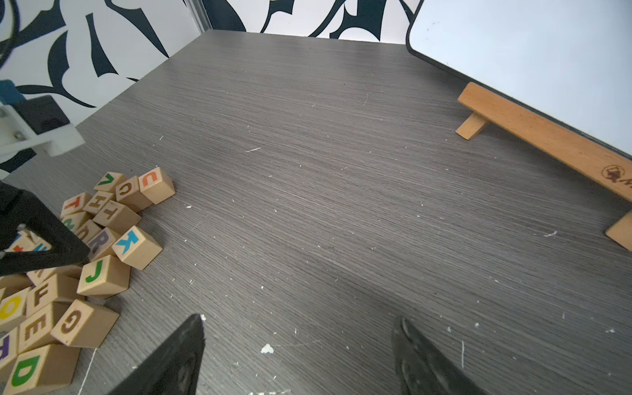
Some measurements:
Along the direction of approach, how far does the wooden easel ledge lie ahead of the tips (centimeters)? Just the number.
17.4
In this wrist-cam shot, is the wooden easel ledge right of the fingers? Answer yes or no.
yes
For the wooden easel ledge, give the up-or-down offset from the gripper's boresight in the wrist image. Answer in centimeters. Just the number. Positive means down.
-6.0
